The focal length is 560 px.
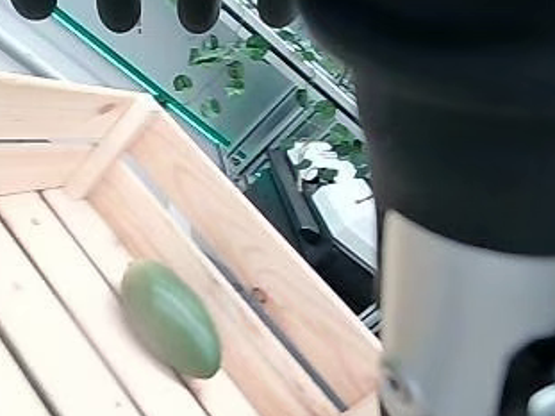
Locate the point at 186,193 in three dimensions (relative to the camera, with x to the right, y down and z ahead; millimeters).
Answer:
(-74, -11, 444)

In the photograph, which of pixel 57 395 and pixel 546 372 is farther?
pixel 57 395

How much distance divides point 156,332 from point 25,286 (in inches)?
3.85

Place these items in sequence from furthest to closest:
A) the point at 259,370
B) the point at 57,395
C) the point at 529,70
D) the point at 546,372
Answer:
the point at 259,370, the point at 57,395, the point at 546,372, the point at 529,70

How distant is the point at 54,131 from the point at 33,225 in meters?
0.070

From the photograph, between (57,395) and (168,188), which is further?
(168,188)

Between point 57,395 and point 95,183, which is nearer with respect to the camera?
point 57,395

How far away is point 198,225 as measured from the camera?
1.458ft

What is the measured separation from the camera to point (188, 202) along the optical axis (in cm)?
44.5

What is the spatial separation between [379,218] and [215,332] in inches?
13.69

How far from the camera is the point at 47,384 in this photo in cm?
29.5

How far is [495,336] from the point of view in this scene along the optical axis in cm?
7.6

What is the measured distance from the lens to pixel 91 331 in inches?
13.72

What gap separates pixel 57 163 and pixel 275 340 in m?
0.212

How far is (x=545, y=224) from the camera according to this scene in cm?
6.7

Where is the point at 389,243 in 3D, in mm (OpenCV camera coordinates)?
(15, 5, 79)

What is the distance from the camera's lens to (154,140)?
444 millimetres

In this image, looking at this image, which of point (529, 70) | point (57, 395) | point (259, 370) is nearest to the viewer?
point (529, 70)

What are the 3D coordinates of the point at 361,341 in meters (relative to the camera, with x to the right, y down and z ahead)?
(0.059, 0.097, 0.428)

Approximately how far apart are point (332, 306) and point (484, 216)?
14.70 inches

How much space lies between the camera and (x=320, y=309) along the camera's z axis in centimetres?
43.2

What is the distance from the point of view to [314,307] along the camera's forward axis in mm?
432

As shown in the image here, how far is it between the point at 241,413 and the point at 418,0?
1.311ft
